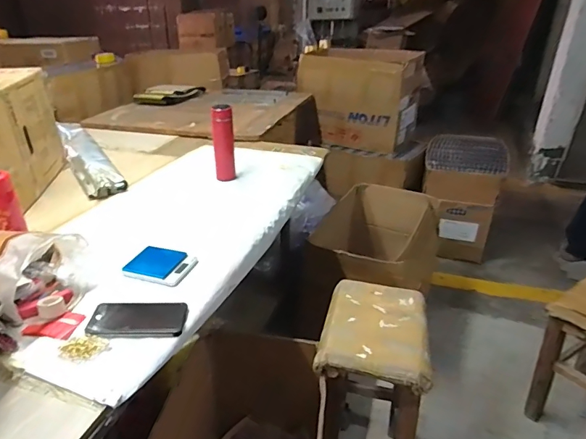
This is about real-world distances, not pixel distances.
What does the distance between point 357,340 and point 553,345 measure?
75.1cm

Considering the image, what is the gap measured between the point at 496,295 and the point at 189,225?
163.6 centimetres

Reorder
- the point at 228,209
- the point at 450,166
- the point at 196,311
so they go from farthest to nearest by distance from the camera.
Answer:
the point at 450,166 > the point at 228,209 > the point at 196,311

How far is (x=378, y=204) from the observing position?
1991mm

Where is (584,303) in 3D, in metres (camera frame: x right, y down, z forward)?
(0.832, 0.243, 1.316)

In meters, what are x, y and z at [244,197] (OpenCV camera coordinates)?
(-0.144, -0.064, 1.213)

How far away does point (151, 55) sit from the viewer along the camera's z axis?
8.323ft

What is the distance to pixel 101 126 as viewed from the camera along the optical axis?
1867 mm

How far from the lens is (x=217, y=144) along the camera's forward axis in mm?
1271

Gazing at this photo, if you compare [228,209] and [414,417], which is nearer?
[414,417]

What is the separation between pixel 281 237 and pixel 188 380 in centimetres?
84.4

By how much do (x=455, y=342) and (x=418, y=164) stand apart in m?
1.00

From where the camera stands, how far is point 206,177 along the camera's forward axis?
4.406 feet

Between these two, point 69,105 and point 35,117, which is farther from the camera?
point 69,105

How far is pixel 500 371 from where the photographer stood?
5.609 ft

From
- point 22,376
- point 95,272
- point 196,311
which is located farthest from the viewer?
point 95,272

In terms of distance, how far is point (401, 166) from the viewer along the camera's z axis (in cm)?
247.5

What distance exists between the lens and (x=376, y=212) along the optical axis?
2.01m

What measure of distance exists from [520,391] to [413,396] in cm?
85.7

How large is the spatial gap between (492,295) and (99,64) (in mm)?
2452

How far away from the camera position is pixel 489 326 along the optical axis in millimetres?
1838

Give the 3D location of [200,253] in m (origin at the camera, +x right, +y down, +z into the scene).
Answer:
(-0.209, 0.075, 0.923)
